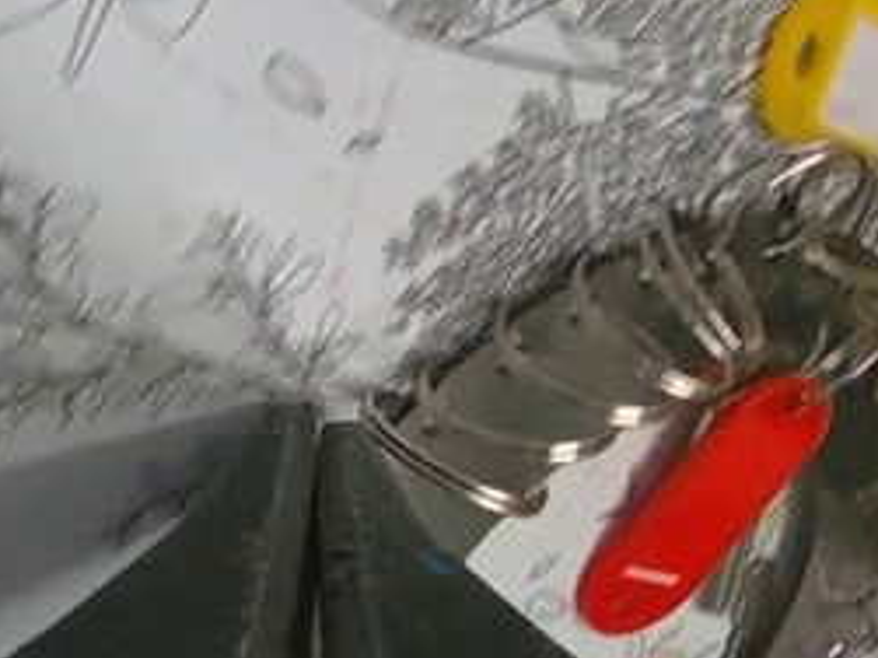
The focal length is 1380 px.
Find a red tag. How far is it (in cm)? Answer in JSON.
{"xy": [659, 554], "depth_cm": 19.2}
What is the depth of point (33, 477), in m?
0.134
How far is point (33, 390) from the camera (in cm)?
13.0
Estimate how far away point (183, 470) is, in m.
0.145
